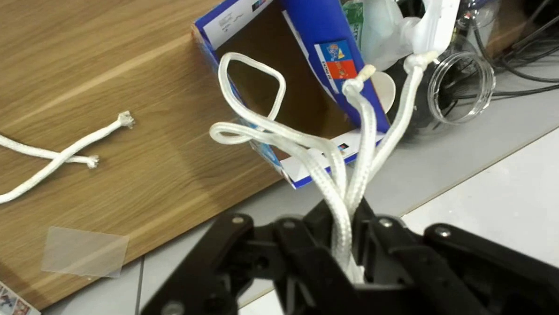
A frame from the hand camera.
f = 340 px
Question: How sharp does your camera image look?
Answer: Slightly soft, but clear enough

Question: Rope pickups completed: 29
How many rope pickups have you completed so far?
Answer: I have completed 29 rope pickups.

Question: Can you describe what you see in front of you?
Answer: My black gripper is at the bottom of the view with looped white rope at it, above a wood-look surface with an open blue box, a clear jar and another piece of white rope.

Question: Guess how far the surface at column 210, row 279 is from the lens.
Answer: approx. 9.5 cm

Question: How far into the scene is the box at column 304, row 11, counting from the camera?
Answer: approx. 43.3 cm

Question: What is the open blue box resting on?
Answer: The open blue box is on the brown wood-look surface.

